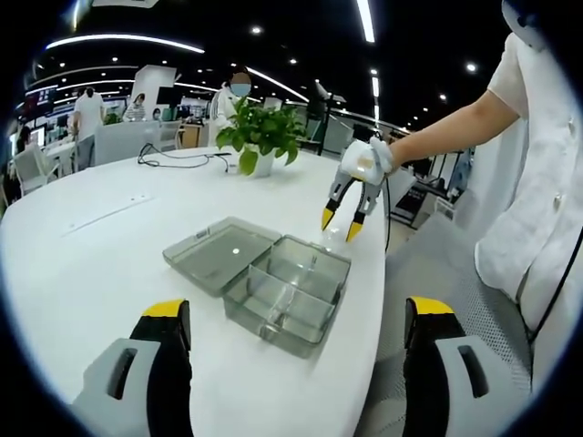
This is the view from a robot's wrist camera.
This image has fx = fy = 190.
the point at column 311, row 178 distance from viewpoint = 89.0 cm
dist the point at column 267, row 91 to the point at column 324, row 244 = 598.0 cm
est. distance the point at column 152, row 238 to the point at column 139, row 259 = 6.4 cm
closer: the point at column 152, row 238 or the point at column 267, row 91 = The point at column 152, row 238
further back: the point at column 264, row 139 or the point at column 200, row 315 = The point at column 264, row 139
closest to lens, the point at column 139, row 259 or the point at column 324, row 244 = The point at column 139, row 259
